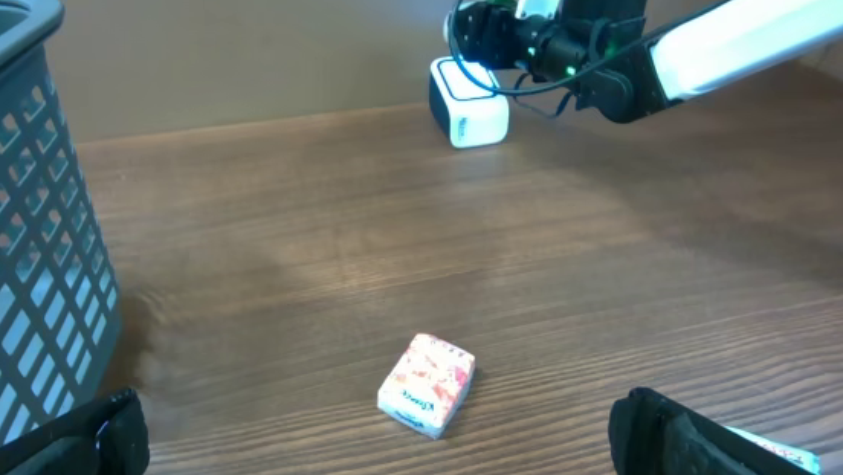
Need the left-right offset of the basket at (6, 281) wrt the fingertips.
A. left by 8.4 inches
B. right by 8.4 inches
A. left by 8.4 inches

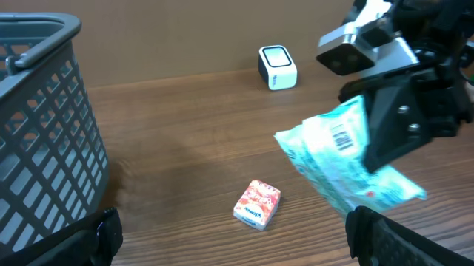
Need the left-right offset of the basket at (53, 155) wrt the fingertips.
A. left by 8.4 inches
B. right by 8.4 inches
A. left by 8.4 inches

